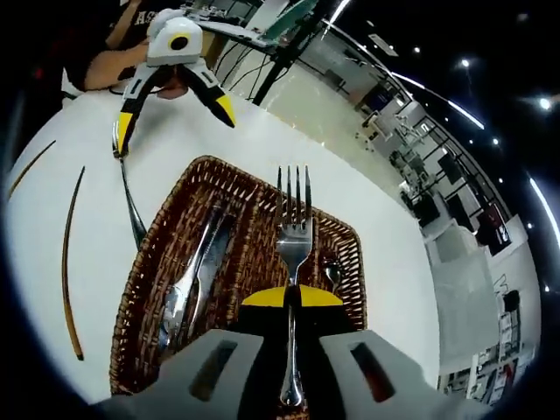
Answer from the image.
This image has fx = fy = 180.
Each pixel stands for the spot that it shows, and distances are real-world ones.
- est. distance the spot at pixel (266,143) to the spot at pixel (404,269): 0.469 metres
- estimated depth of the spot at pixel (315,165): 0.418 metres
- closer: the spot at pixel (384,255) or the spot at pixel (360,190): the spot at pixel (384,255)
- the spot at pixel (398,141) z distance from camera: 3.879 metres
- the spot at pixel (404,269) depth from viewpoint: 0.409 metres
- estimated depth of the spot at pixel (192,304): 0.140 metres
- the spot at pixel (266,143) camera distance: 0.360 metres
